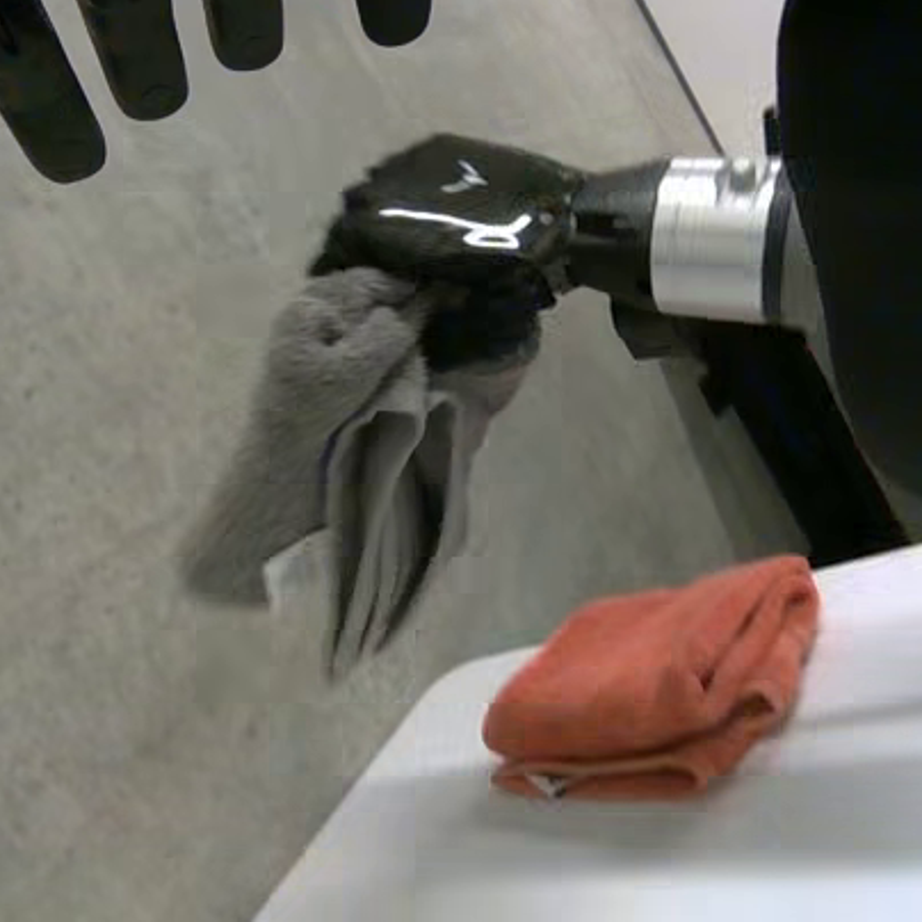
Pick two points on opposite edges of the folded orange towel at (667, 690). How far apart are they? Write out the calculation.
Real size ≈ 23.9 cm
Endpoints: (482, 737), (810, 655)
Size in the image = √((810 − 482)² + (737 − 655)²) = 338 px
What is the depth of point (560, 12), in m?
2.03
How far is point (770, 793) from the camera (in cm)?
51.0
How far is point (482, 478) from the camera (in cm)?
114.3
